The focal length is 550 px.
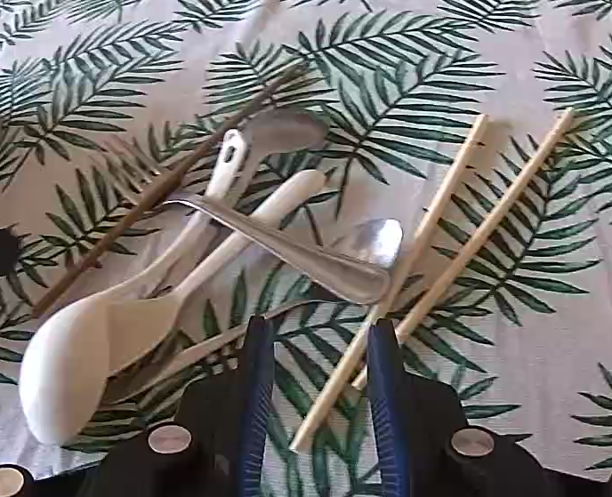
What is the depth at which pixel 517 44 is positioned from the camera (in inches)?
12.44

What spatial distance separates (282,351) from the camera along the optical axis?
21.6 centimetres

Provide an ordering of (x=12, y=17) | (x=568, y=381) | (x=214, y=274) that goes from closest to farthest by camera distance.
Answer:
(x=568, y=381)
(x=214, y=274)
(x=12, y=17)

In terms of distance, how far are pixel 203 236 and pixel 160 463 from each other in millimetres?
187

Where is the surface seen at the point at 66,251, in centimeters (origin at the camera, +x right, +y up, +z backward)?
(-12.3, -0.3, -26.3)

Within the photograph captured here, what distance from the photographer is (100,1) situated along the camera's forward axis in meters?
0.44

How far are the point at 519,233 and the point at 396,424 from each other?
0.17 metres

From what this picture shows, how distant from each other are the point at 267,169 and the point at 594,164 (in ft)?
0.56

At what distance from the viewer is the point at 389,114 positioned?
0.951ft

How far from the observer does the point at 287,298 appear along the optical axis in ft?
0.76

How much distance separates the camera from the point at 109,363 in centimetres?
19.4

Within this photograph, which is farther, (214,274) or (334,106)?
(334,106)

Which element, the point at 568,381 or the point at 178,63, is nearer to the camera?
the point at 568,381

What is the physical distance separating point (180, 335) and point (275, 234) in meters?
0.06

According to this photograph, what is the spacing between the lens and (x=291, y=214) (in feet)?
0.84

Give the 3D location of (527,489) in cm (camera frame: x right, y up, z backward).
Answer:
(3.0, -3.4, -6.7)

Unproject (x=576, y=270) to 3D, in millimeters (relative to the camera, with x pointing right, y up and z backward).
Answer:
(116, -11, -216)

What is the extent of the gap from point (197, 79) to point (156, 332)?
0.18m

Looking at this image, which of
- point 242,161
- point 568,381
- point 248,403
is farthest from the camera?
point 242,161

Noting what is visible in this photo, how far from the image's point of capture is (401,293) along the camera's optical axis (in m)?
0.22

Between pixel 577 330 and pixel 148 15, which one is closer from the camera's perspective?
pixel 577 330

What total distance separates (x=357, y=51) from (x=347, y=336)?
19.8cm

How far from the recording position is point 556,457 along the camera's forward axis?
172 millimetres
